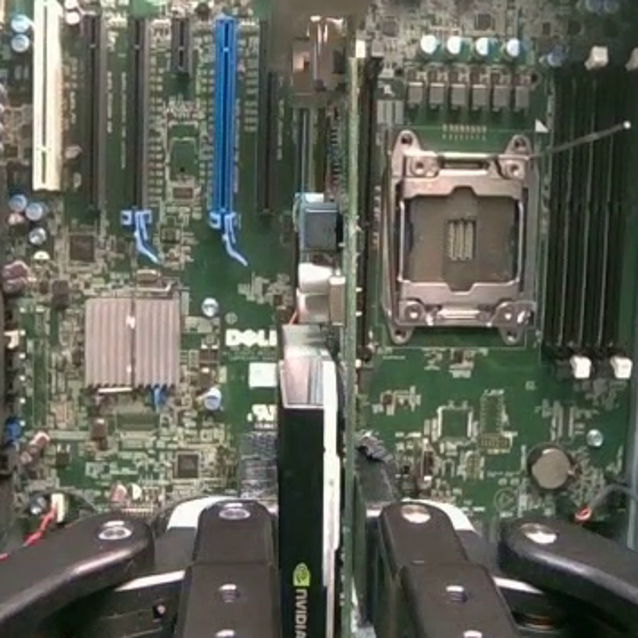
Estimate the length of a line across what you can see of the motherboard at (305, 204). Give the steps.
True size ≈ 30.3 cm
Edges: (8, 195), (635, 215)
Size in the image = √((635 - 8)² + (215 - 195)²) = 627 px
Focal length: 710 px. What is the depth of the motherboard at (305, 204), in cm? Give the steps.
Distance from the camera = focal length × true size / size in the image = 710 × 30.3 / 627 = 34.3 cm
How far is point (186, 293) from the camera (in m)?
0.341
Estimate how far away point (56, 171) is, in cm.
32.7
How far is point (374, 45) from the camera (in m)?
0.327
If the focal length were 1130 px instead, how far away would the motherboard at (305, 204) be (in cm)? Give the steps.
Distance from the camera = focal length × true size / size in the image = 1130 × 30.3 / 627 = 54.6 cm
